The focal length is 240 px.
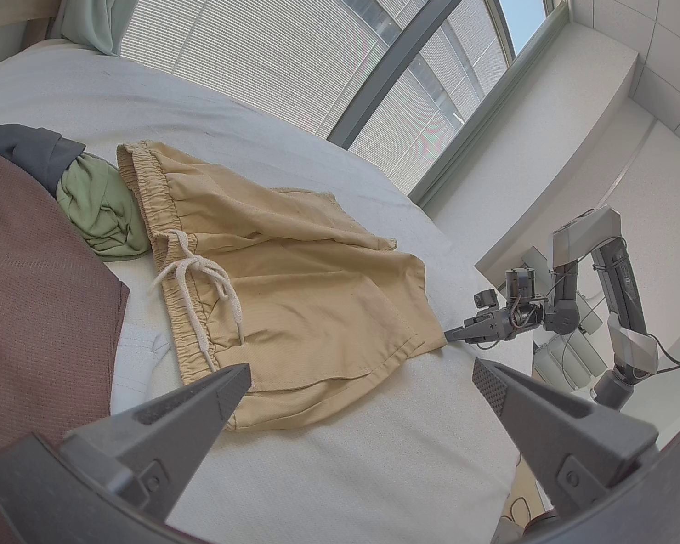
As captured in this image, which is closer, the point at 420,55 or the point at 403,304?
the point at 403,304

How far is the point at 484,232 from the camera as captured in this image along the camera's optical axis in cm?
179.6

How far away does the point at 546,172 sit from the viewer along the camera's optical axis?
1385mm

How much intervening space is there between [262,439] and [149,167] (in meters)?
0.273

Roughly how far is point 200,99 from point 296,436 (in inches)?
34.77

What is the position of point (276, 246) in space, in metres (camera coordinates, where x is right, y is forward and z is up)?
(-0.077, 0.286, 0.031)

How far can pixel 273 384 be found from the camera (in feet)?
0.624

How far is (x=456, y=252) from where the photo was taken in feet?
3.518

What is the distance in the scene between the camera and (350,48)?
3.163 ft

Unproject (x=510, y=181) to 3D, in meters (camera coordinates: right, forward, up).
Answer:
(1.416, 1.590, 0.732)

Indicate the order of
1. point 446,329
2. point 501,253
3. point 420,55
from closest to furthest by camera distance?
point 446,329 < point 420,55 < point 501,253

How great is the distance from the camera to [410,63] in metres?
1.045

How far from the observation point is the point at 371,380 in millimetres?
253

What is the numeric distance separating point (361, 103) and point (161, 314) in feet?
4.883

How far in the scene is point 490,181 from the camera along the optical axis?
1.699 m

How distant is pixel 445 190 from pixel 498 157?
55.7cm

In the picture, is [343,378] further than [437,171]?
No

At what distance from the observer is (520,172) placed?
1524 millimetres

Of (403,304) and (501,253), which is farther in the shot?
(501,253)

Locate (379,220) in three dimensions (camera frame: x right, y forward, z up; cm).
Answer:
(12.2, 71.2, 15.9)

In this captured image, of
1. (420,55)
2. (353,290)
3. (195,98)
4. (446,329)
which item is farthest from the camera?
(420,55)

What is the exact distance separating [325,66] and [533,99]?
178.8 centimetres

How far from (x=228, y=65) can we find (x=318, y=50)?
1.533 ft
